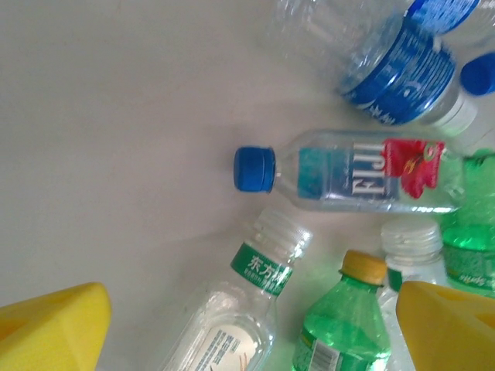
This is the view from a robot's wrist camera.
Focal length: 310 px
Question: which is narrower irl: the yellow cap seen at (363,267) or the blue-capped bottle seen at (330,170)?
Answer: the yellow cap

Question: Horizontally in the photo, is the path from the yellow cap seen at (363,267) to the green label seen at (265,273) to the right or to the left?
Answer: left

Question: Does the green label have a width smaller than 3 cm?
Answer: yes

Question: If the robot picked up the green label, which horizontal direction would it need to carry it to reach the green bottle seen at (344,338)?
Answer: right

